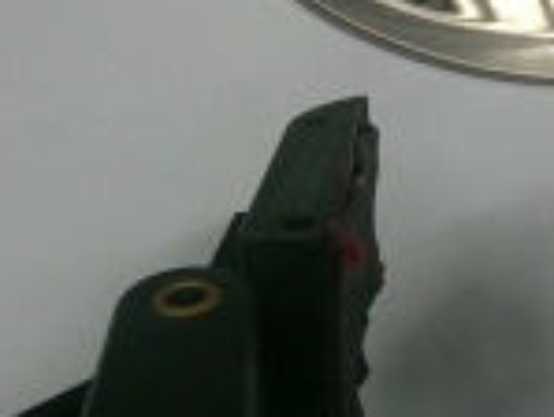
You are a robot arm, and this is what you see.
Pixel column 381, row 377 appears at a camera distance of 0.116 meters.
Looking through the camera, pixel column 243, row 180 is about 0.136 meters away.
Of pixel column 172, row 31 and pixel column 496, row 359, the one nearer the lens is pixel column 496, row 359.
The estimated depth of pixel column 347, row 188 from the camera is 0.076 meters.
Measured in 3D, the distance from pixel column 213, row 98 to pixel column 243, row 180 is 0.019 meters.
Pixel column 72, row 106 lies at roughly 0.149 meters from the camera.
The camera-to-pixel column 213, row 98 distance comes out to 0.147 meters.
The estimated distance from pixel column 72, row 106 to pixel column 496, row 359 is 0.085 meters.
